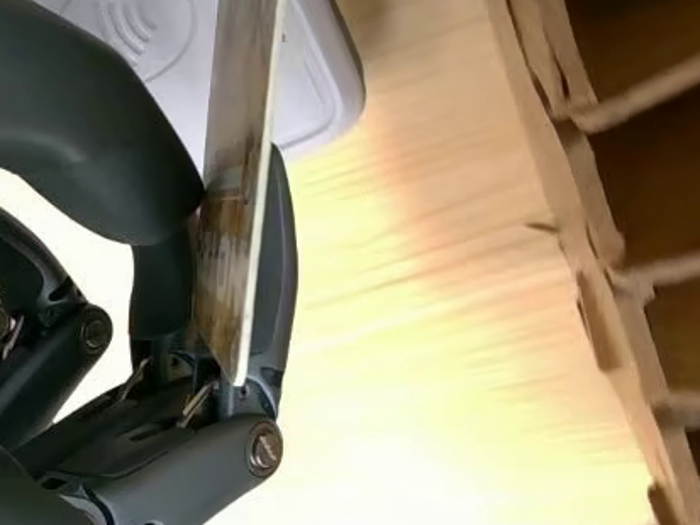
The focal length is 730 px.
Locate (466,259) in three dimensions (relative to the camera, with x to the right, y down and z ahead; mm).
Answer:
(38, -1, 262)

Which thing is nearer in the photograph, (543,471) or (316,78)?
(316,78)

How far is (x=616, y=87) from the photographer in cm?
12.4

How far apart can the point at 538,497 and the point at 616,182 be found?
233 mm

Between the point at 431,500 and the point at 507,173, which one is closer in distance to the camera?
the point at 507,173

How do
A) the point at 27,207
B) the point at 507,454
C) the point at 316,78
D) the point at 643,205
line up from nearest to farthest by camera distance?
the point at 643,205 < the point at 316,78 < the point at 27,207 < the point at 507,454

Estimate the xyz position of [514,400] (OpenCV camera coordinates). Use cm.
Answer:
(6.3, 5.5, 30.5)

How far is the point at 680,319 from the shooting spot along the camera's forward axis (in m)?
0.15

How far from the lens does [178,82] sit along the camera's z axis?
0.18 metres

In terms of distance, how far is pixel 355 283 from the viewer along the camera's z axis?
0.879 feet

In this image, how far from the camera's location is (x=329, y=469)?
1.097 ft

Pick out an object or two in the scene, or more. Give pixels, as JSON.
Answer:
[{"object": "ID card", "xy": [246, 102]}]

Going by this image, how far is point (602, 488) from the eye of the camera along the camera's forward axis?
1.113 ft

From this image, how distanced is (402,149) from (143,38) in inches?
3.59

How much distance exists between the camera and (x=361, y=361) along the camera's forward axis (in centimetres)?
29.2

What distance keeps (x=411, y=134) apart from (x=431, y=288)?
0.204 ft

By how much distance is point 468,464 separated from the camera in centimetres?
33.0

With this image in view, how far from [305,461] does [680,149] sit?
0.747ft
